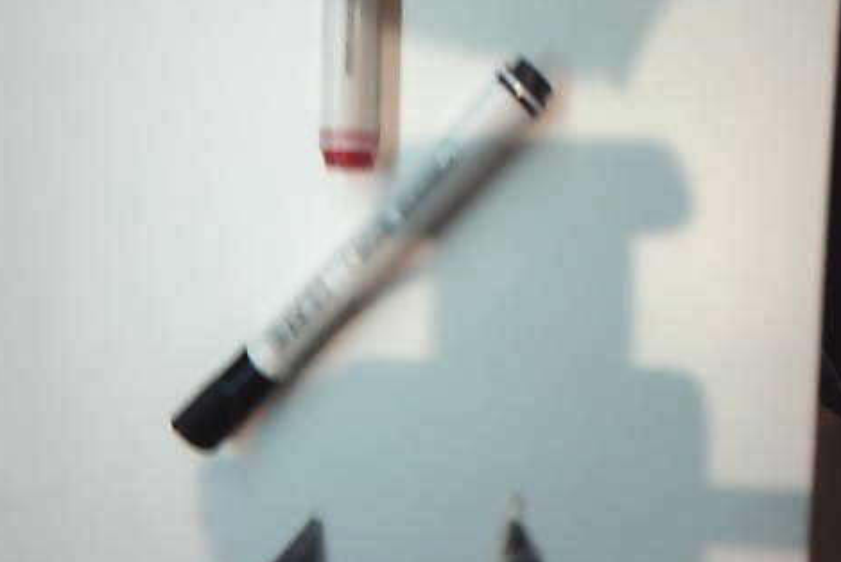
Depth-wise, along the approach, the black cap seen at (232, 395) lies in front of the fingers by 0.115 m.
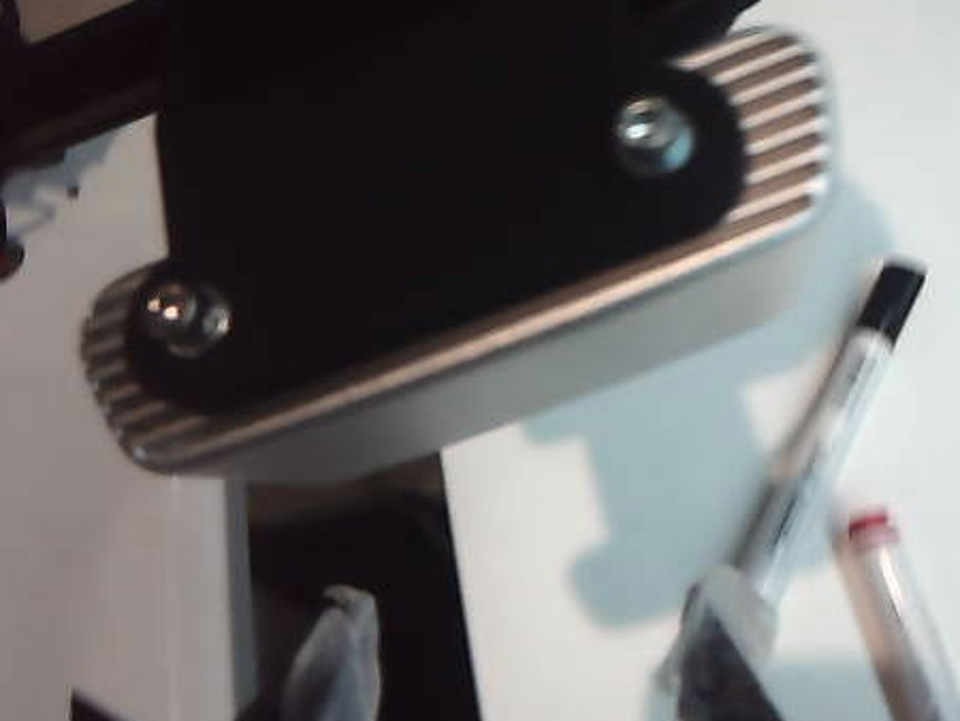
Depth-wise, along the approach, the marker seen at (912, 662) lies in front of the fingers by 0.116 m.
